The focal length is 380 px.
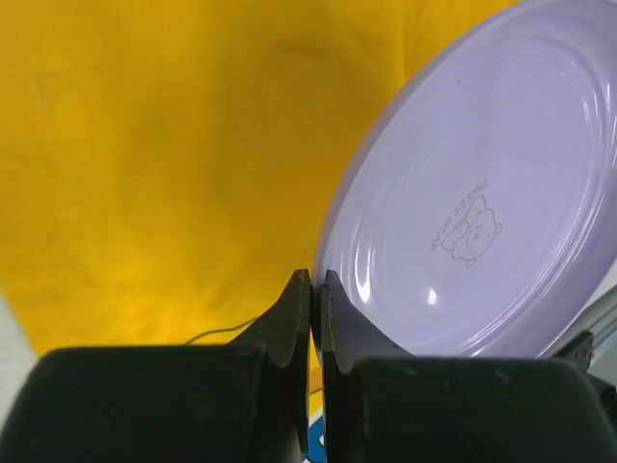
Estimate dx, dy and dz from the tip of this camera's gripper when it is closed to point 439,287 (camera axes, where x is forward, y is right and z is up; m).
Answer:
(0.039, 0.062, -0.009)

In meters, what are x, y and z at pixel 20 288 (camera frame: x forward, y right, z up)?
(0.170, -0.134, -0.026)

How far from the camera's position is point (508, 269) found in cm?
20.8

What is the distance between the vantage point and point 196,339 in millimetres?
221

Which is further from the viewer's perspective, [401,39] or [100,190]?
[401,39]

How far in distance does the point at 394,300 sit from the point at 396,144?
7.5 cm

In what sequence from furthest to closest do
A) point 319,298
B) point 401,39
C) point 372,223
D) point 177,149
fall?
1. point 401,39
2. point 177,149
3. point 372,223
4. point 319,298

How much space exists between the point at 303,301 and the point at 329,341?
0.096 ft

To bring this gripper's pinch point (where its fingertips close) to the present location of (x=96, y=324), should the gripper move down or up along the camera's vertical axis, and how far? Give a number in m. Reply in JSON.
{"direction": "down", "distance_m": 0.028}

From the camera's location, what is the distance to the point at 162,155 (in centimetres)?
18.7

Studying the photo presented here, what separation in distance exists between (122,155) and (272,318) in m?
0.13

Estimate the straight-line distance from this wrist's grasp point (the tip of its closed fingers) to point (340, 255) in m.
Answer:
0.02

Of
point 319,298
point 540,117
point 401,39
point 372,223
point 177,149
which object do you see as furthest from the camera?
point 401,39

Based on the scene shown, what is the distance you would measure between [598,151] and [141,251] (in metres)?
0.24

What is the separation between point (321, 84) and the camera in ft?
0.73

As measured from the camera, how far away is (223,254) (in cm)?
21.7

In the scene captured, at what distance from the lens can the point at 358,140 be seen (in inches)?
9.74

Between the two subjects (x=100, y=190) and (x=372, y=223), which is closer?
(x=372, y=223)

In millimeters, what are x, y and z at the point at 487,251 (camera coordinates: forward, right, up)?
(193, 89, -10)

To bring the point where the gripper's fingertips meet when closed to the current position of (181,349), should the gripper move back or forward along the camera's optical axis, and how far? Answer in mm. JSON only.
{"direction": "back", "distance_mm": 115}

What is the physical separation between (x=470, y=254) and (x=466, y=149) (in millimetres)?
58

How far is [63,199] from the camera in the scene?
17.0cm

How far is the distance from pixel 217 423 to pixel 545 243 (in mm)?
231

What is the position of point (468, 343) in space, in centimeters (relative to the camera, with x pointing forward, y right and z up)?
(21.4, 8.8, -6.4)

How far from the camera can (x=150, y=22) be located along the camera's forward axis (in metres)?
0.17

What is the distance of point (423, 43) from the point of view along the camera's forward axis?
0.841 feet

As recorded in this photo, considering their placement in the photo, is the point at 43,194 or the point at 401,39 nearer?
the point at 43,194
